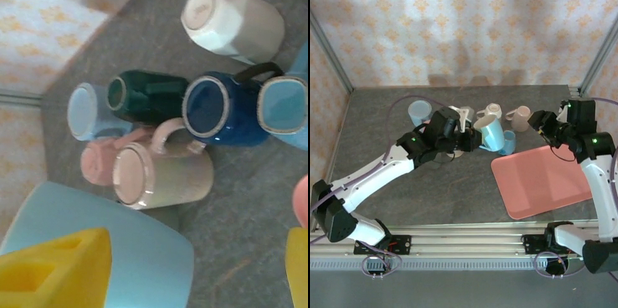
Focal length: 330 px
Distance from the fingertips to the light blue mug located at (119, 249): 10.5 centimeters.
